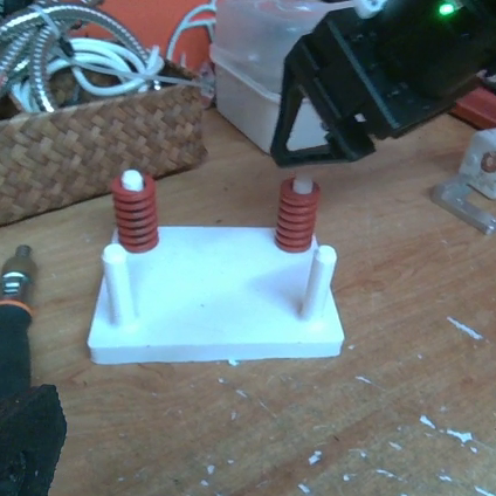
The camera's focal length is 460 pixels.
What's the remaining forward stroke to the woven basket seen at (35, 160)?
10.5 in more.
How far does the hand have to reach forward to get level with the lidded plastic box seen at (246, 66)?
17.3 in in the pointing direction.
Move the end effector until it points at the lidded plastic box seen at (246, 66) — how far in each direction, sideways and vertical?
I'd say 1.5 in left and 1.4 in up.
